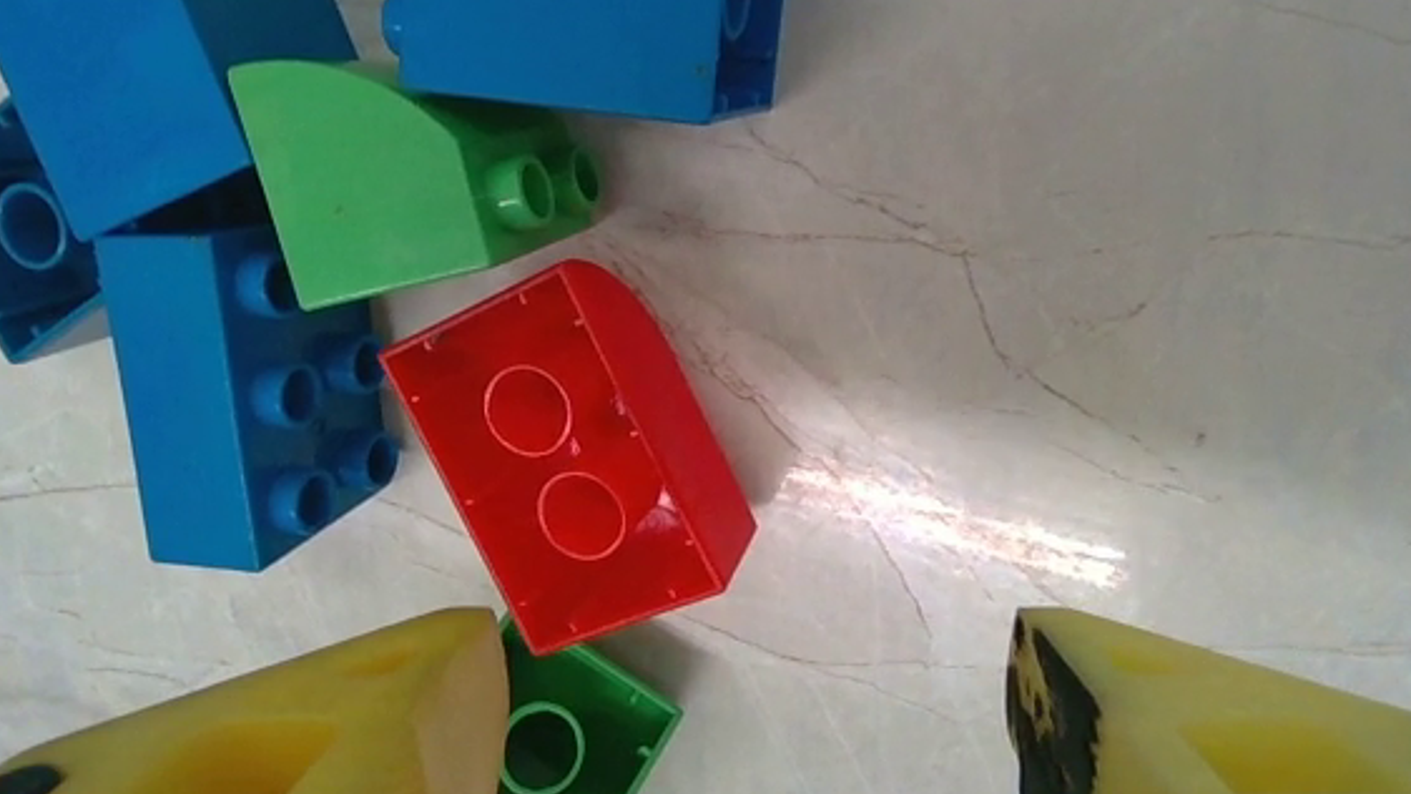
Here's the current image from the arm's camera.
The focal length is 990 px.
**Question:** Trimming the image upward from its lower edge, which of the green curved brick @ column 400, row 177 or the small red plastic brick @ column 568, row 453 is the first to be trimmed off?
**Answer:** the small red plastic brick

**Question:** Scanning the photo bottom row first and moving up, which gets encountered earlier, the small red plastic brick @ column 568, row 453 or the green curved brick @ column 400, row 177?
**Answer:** the small red plastic brick

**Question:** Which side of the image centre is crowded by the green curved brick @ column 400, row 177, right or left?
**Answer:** left

